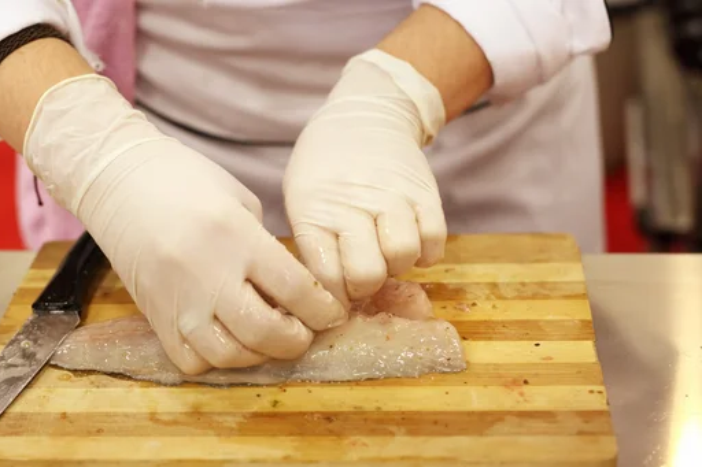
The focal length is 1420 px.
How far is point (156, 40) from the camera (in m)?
0.983
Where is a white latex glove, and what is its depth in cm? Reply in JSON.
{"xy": [174, 232], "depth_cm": 79.3}
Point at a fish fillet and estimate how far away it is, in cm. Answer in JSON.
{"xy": [331, 354], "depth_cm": 80.6}
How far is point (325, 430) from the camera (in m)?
0.756
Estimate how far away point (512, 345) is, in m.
0.816
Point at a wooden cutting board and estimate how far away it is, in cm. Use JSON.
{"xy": [333, 426], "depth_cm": 75.8}
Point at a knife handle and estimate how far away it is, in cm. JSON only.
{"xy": [71, 278], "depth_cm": 88.7}
